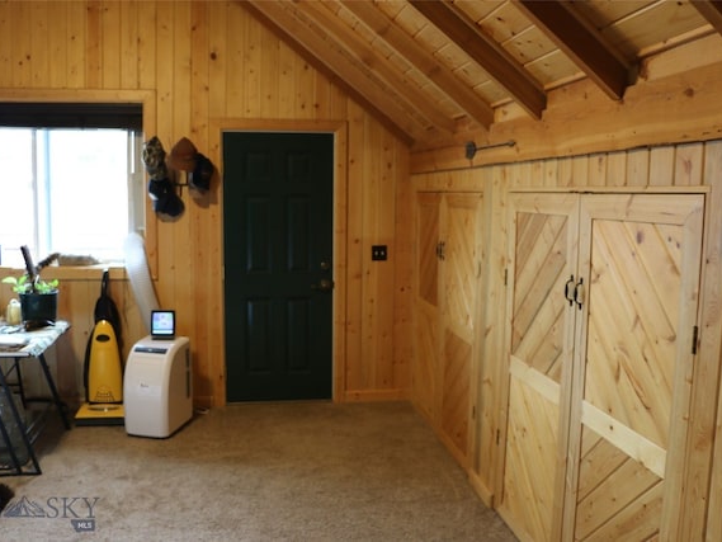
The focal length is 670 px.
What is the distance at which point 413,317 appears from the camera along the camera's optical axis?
5.18 metres

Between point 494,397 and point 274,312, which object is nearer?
point 494,397

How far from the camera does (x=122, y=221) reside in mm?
4979

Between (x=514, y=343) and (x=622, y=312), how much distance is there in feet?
3.12

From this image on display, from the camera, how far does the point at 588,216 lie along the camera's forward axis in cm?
251

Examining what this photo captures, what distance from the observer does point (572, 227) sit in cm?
263

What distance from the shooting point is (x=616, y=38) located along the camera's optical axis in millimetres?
2139

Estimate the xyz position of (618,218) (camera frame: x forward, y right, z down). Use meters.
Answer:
(2.32, 0.89, -0.18)

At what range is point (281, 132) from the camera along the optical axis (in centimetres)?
486

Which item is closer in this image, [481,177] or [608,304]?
[608,304]

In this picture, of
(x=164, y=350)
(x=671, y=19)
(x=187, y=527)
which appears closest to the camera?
(x=671, y=19)

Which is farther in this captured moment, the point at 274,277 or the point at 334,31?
the point at 274,277

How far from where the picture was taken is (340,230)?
16.4ft

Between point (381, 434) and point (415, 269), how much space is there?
1.29 metres

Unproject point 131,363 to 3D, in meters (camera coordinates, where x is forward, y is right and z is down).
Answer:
(4.33, -1.50, 0.61)

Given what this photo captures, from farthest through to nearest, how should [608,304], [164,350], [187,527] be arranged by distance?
[164,350]
[187,527]
[608,304]

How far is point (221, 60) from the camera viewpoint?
4744 millimetres

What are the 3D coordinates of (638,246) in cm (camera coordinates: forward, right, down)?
(220, 91, -8)

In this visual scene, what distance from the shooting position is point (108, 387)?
4.60 m

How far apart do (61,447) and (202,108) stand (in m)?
2.46

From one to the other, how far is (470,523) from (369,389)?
1967 millimetres

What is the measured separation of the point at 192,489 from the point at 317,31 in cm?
281

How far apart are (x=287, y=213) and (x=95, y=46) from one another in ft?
5.77
